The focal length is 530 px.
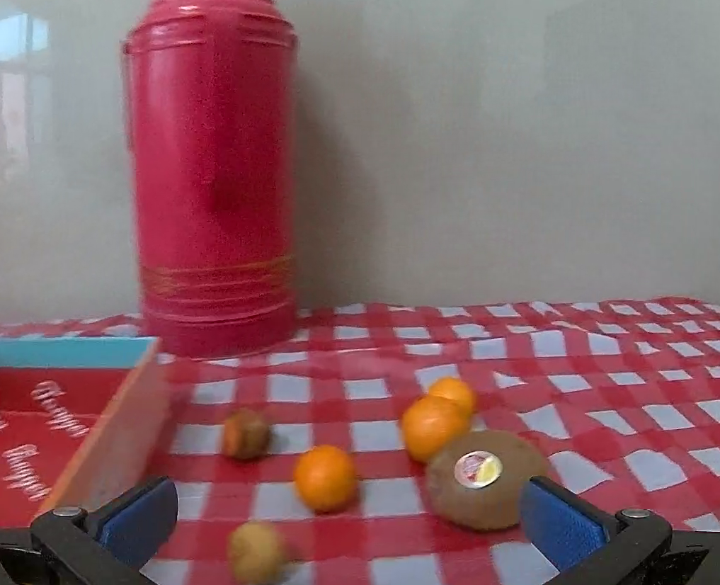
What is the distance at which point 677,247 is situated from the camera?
1.978 ft

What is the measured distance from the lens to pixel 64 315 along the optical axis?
0.552 metres

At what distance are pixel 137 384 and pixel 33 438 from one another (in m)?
0.105

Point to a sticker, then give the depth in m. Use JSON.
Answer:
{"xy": [486, 478], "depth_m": 0.215}

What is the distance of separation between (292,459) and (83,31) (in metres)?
0.507

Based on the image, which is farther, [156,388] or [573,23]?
[573,23]

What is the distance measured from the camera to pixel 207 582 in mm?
193

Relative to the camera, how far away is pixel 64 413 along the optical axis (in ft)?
1.039

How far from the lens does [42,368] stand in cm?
31.1

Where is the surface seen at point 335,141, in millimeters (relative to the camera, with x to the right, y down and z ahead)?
(-25, -159, 539)

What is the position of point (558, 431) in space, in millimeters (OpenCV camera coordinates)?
(128, 87, 314)

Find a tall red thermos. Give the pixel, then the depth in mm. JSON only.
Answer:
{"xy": [216, 168], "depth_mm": 364}

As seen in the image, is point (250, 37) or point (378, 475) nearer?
point (378, 475)

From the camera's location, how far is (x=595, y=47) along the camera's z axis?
1.747 feet

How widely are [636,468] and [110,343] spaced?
33.4 centimetres

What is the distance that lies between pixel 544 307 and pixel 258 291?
1.031ft

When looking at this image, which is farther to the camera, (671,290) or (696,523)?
(671,290)

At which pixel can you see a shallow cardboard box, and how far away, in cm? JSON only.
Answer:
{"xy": [117, 423], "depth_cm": 22.7}

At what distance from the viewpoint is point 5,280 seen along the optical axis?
533 millimetres

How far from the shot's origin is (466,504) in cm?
21.6
